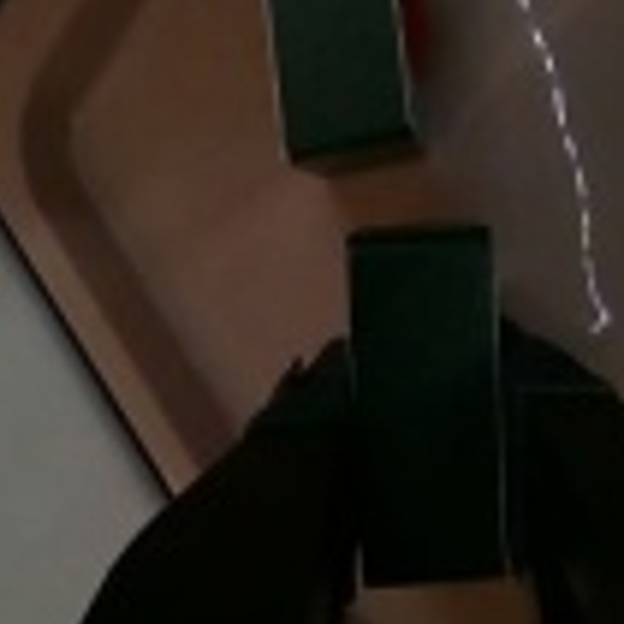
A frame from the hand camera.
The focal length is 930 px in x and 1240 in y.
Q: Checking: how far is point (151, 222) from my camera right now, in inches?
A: 7 in
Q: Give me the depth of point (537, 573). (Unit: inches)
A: 4 in
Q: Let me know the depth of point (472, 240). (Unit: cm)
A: 11 cm
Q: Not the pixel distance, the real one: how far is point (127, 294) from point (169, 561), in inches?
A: 4 in
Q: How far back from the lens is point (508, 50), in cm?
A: 17 cm
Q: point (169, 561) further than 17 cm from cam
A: no
